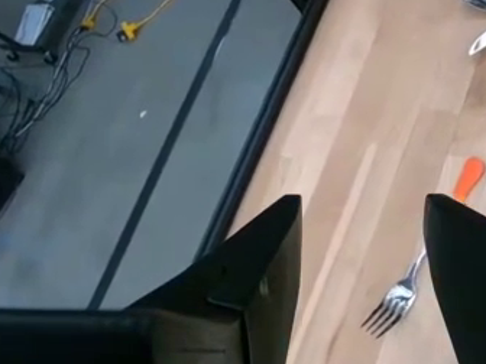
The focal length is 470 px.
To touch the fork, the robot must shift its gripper 0.07 meters to the right, 0.27 meters down and 0.28 meters forward.
